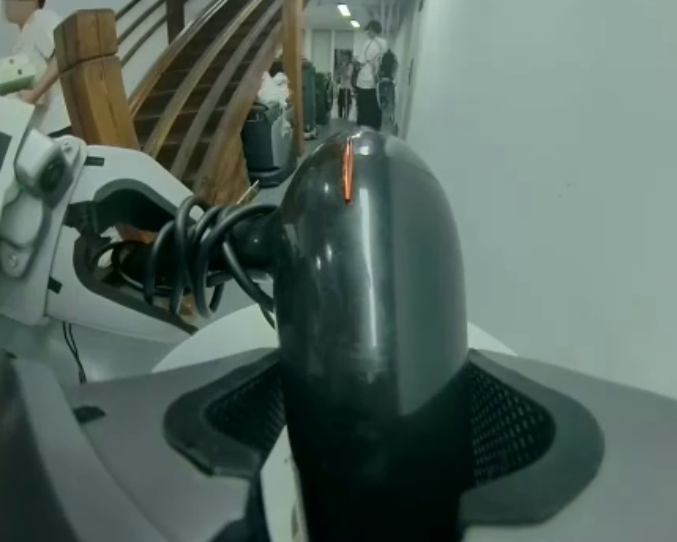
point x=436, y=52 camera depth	1.18 meters
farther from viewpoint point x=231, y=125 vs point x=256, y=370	point x=231, y=125
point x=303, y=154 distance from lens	2.60 meters
